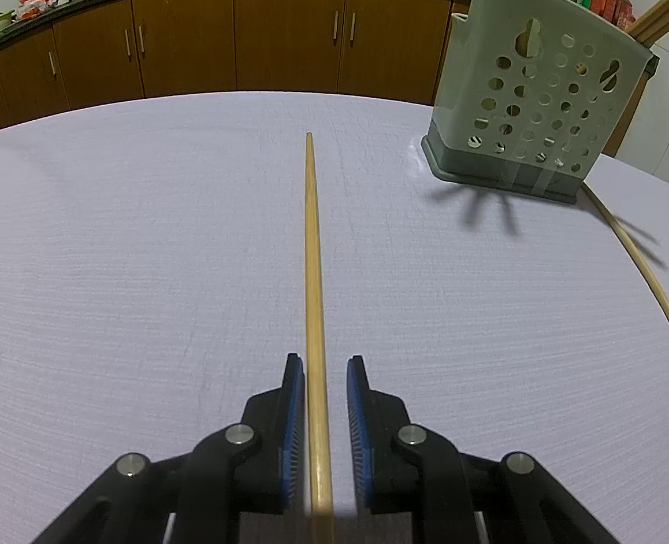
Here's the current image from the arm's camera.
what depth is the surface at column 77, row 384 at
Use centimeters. Approximately 11.5 centimetres.
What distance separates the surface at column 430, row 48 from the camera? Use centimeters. Approximately 110.9 centimetres.
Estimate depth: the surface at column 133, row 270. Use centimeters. Approximately 15.6 centimetres.
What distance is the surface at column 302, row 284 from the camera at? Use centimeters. Approximately 16.0 centimetres.
